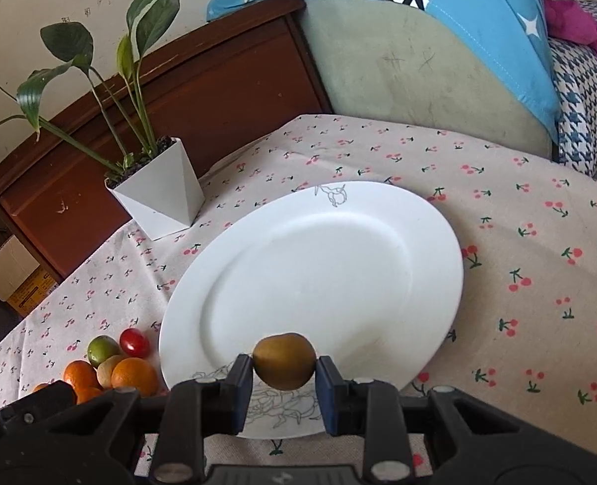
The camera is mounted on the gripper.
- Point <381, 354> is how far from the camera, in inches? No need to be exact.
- 7 inches
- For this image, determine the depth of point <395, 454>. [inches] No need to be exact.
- 2 inches
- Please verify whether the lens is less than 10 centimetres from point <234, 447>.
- no
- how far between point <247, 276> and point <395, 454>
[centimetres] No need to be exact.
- 22 centimetres
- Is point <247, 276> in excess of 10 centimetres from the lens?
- yes
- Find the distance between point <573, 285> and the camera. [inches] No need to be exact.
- 7 inches
